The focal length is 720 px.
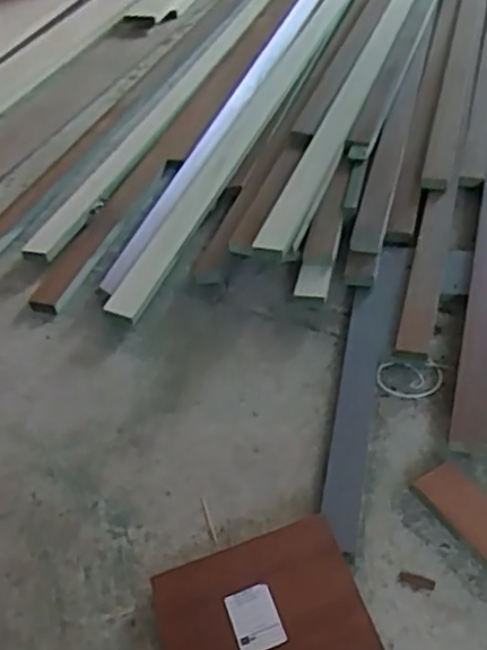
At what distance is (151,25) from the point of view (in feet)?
4.643

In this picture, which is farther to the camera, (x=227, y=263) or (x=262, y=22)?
(x=262, y=22)

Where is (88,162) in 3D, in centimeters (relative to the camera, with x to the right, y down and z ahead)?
(-23.0, -24.0, 113.5)

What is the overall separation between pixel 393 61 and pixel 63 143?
21.58 inches

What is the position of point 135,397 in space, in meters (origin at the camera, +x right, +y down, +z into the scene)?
(-0.126, 0.086, 0.851)

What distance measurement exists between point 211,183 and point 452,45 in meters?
0.518

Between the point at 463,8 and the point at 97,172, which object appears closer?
the point at 97,172

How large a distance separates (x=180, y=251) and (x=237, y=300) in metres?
0.108

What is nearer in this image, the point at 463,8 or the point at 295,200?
the point at 295,200

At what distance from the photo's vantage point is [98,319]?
0.931m

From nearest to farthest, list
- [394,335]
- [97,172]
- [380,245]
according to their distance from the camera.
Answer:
[394,335] → [380,245] → [97,172]

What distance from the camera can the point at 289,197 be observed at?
3.089ft

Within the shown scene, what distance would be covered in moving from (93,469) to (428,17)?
3.269 feet

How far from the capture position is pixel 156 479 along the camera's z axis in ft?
2.486

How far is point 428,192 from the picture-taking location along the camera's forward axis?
99.6cm

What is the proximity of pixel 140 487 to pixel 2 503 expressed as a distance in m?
0.140

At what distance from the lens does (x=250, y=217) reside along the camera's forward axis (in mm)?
960

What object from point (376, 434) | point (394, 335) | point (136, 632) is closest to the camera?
point (136, 632)

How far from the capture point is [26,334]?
0.943 metres

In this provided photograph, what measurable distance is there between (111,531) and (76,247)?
0.451m

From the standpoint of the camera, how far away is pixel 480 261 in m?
0.902

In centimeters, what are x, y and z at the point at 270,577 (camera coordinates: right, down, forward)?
(2.4, 22.8, 63.1)

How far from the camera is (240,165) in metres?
1.075
